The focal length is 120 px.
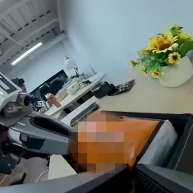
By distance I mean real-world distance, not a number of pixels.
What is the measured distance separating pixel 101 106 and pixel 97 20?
5.087 feet

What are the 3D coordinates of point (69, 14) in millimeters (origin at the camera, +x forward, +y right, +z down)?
(2576, -678, -1791)

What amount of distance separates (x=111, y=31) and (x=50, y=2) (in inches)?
108.04

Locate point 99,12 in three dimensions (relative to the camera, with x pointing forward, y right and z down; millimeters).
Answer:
(1500, -10, -1096)

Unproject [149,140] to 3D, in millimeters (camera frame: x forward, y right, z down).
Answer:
(108, 50, 43)

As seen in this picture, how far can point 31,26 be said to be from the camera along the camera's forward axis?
3546 mm

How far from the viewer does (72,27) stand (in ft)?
9.546

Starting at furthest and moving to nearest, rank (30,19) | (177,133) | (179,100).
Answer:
1. (30,19)
2. (179,100)
3. (177,133)

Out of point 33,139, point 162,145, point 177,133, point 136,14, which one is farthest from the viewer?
point 136,14

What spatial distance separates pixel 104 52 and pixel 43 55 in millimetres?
3360

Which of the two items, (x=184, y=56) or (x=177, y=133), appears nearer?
(x=177, y=133)

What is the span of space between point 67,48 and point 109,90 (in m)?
4.563

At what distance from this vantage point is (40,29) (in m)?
3.646

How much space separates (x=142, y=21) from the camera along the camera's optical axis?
3.143 ft

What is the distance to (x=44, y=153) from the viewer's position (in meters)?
0.177

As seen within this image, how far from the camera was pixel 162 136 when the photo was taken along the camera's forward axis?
10.8cm

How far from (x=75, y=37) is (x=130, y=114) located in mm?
3456

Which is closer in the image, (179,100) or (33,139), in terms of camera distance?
(33,139)

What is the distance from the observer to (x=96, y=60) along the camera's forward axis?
2.799 metres

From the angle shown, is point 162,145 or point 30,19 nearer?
point 162,145

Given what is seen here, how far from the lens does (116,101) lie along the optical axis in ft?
1.774

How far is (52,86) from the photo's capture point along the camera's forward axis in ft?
15.062

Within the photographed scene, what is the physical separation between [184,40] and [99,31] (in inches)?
70.17
